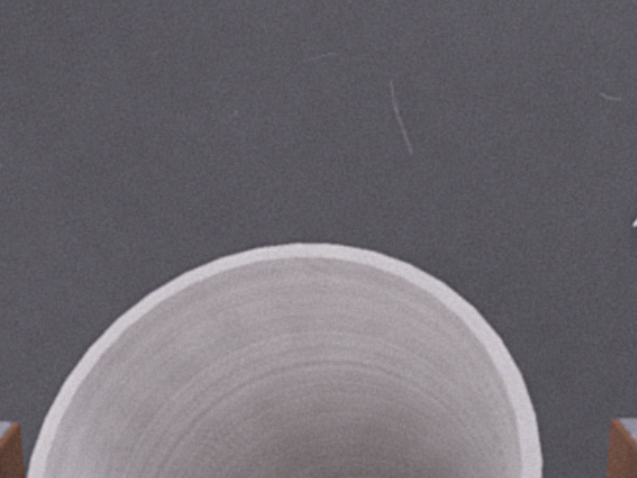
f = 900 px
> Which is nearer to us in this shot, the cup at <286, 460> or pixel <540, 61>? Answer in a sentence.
Between pixel <540, 61> and the cup at <286, 460>, the nearer to the camera turns out to be the cup at <286, 460>.
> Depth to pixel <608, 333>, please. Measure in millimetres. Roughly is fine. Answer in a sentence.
Pixel <608, 333> sits 273 mm from the camera.
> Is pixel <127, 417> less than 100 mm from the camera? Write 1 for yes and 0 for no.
0
